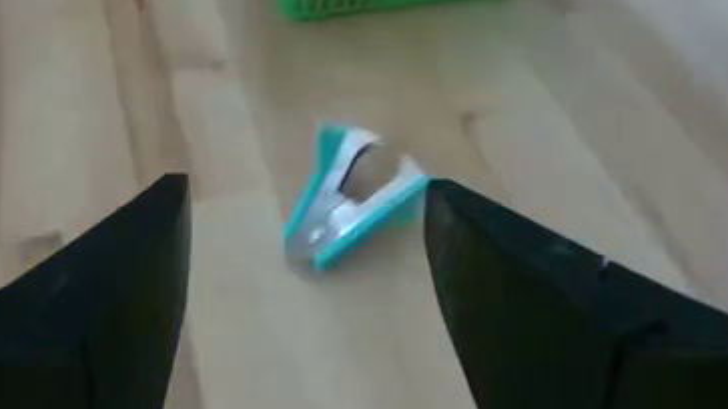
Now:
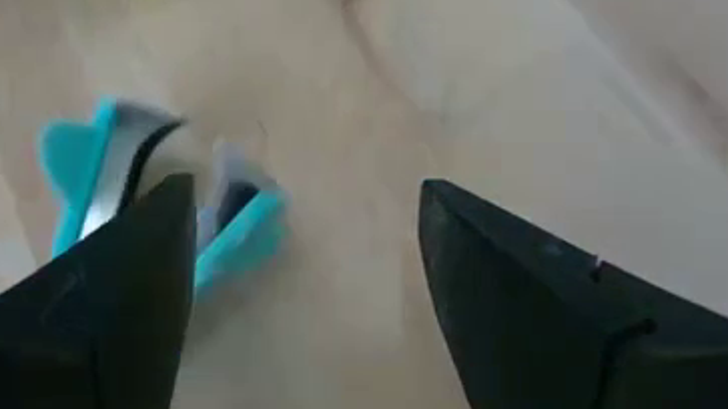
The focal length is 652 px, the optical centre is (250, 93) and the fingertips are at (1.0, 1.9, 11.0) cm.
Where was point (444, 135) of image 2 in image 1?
[509, 197]
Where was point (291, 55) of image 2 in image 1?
[430, 138]
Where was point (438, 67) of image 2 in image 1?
[511, 165]
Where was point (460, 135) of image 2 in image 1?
[516, 198]
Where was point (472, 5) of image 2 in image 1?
[535, 138]
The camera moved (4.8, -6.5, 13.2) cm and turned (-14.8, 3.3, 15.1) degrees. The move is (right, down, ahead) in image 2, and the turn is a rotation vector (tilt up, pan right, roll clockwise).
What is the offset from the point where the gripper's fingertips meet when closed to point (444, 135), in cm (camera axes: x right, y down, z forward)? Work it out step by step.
Match in image 1: (509, 197)
Lens distortion: small
With the camera's turn undone = (509, 197) rotated by (14.8, -3.3, -15.1) degrees = (464, -36)
Shift in y = -36 − 135 = -171 px
Pixels from centre = -36 − 93 = -129 px
Depth = (focal length × move down − pixels from centre × move ahead) ÷ shift = (652 × (-6.5) − (-129) × 13.2) ÷ (-171) = (-4238 − (-1702.8)) ÷ (-171) = -2535.2 ÷ (-171) = 14.8 cm
Right of the camera = (x − centre x) × depth ÷ focal length = (444 − 250) × 14.8 ÷ 652 = 4.4 cm
Down from the camera = (y − centre y) × depth ÷ focal length = (135 − 93) × 14.8 ÷ 652 = 1.0 cm
Offset = (right, down, depth) − fingertips = (4.4, 1.0, 14.8) − (1.0, 1.9, 11.0) = (3.4, -0.9, 3.8) cm
Would closing now pinch that exact spot? no
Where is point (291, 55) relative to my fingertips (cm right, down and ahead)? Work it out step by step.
Match in image 1: (430, 138)
Lens distortion: small
With the camera's turn undone = (430, 138) rotated by (14.8, -3.3, -15.1) degrees = (377, -74)
Shift in y = -74 − 55 = -129 px
Pixels from centre = -74 − 93 = -167 px
Depth = (focal length × move down − pixels from centre × move ahead) ÷ shift = (652 × (-6.5) − (-167) × 13.2) ÷ (-129) = (-4238 − (-2204.4)) ÷ (-129) = -2033.6 ÷ (-129) = 15.8 cm
Right of the camera = (x − centre x) × depth ÷ focal length = (291 − 250) × 15.8 ÷ 652 = 1.0 cm
Down from the camera = (y − centre y) × depth ÷ focal length = (55 − 93) × 15.8 ÷ 652 = -0.9 cm
Offset = (right, down, depth) − fingertips = (1.0, -0.9, 15.8) − (1.0, 1.9, 11.0) = (0.0, -2.8, 4.8) cm
Would closing now pinch that exact spot? no
